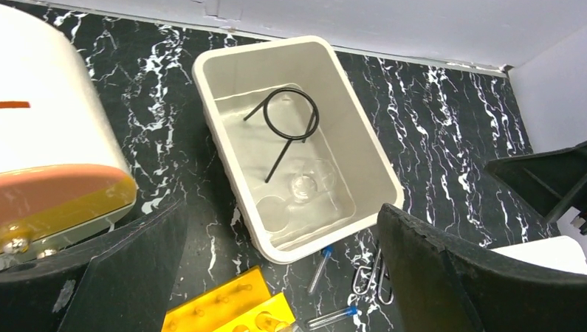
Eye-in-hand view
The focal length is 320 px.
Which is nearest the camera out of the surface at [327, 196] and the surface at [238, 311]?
The surface at [238, 311]
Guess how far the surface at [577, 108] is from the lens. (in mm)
Approx. 727 millimeters
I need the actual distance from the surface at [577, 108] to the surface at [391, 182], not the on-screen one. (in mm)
Approx. 599 millimeters
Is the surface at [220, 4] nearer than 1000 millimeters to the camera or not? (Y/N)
Y
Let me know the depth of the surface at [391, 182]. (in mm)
Approx. 440 millimeters
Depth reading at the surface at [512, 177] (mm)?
Approx. 300 millimeters
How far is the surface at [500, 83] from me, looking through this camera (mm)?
Approx. 826 millimeters
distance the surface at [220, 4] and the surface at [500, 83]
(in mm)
Approx. 715 millimeters
